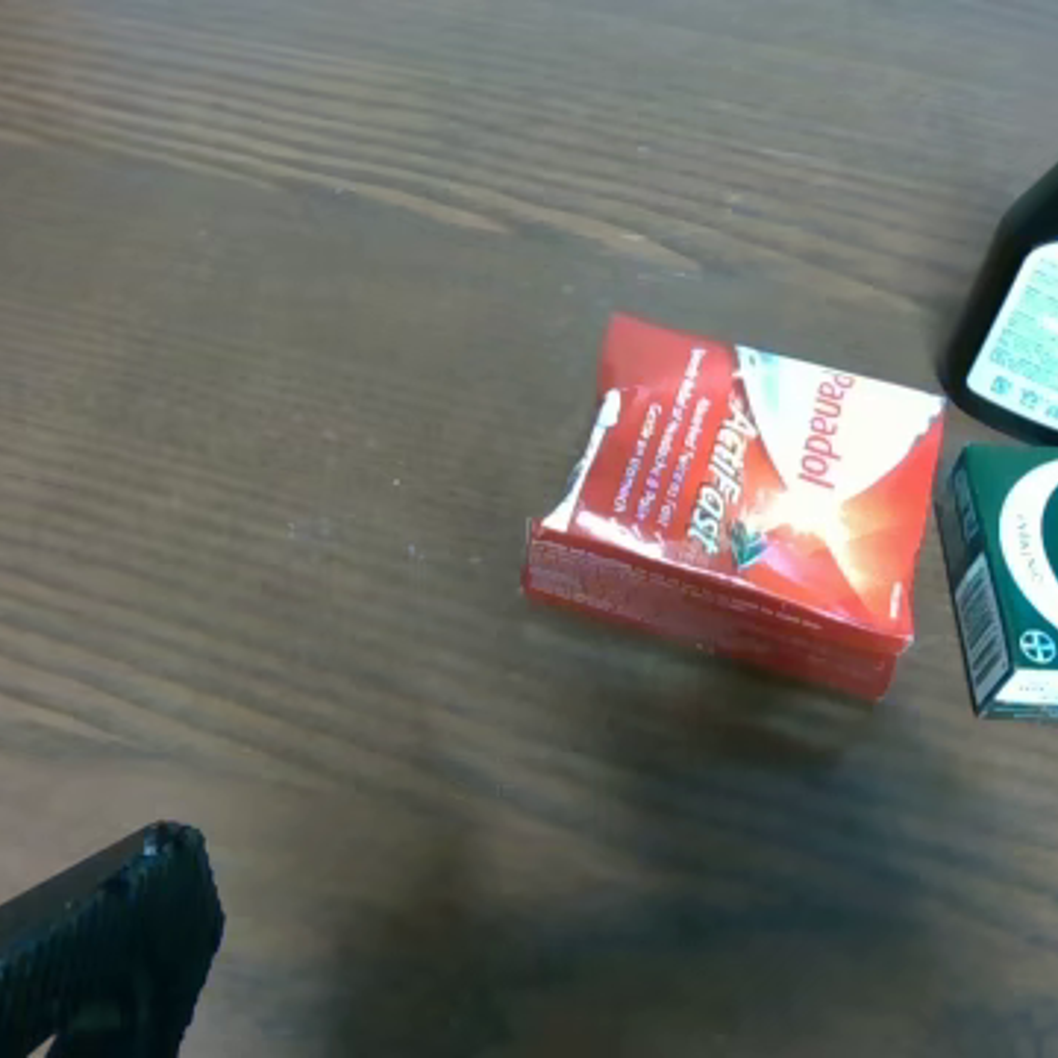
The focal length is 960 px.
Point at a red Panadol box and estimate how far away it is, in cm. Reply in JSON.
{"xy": [733, 530], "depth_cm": 20.6}
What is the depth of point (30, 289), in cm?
27.3
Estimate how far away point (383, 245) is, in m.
0.293
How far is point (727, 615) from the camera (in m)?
0.209
